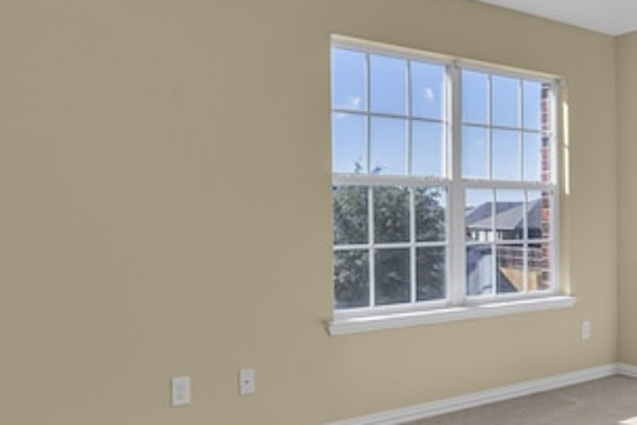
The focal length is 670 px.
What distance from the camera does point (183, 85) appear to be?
3.24 m

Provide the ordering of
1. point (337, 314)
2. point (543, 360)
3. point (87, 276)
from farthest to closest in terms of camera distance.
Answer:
1. point (543, 360)
2. point (337, 314)
3. point (87, 276)

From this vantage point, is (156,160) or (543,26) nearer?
(156,160)

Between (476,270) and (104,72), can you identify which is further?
(476,270)

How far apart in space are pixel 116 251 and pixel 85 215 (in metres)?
0.20

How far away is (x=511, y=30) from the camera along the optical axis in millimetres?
4257

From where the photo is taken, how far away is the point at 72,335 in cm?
300

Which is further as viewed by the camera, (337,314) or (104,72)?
(337,314)

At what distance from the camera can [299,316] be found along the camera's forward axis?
11.5ft

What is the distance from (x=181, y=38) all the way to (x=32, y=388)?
5.38ft

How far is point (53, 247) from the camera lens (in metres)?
2.98

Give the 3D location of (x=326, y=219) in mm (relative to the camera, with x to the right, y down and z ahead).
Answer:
(60, 40, 3583)

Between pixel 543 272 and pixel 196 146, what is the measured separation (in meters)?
2.57

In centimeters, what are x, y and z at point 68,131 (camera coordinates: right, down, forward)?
(-103, -34, 301)

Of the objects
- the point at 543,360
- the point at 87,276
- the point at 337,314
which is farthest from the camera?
the point at 543,360

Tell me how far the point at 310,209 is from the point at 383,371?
101 cm

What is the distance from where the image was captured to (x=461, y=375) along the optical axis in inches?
158

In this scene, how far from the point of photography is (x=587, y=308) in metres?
4.58

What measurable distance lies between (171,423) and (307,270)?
3.18ft

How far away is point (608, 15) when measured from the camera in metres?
4.29

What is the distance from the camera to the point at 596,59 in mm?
4654

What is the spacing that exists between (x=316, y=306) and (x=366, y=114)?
1107 millimetres

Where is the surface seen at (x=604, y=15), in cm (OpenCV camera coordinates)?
(191, -131, 430)
